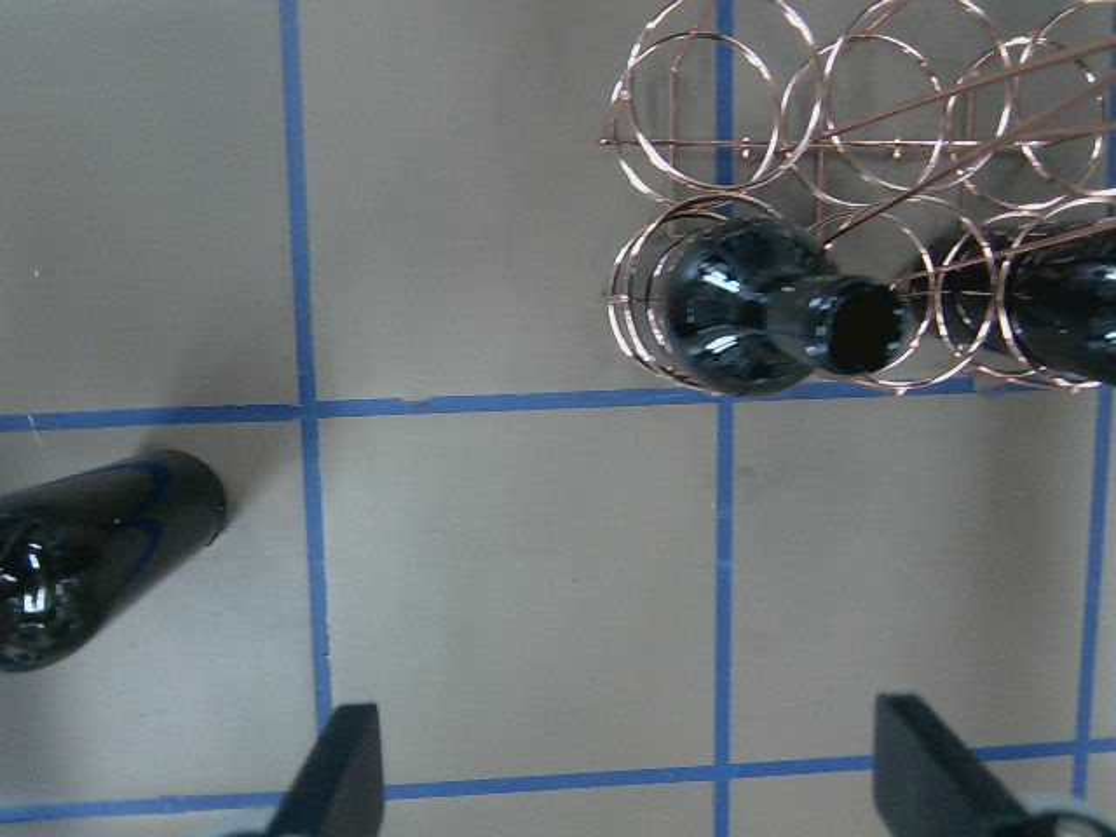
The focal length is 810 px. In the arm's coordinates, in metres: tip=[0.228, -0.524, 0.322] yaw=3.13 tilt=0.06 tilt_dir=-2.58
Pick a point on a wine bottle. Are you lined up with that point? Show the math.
Wine bottle: pixel (88, 539)
Where the gripper would land: (556, 485)
Error right in the picture: about -0.194 m
Error up in the picture: about 0.003 m
Picture right, in the arm's axes = (cos(yaw), sin(yaw)) = (cos(3.13), sin(3.13)) = (-1.000, 0.012)
Picture up, in the arm's axes = (-sin(yaw), cos(yaw)) = (-0.012, -1.000)
Move = error right * picture right + error up * picture up = -0.194 * (-1.000, 0.012) + 0.003 * (-0.012, -1.000) = (0.194, -0.005) m
New position = tip + move = (0.228, -0.524) + (0.194, -0.005) = (0.422, -0.529) m
Length of the move = sqrt(0.194^2 + (-0.005)^2) = 0.194 m
Lined up (within 0.02 m)? 0.194 >= 0.02, so no
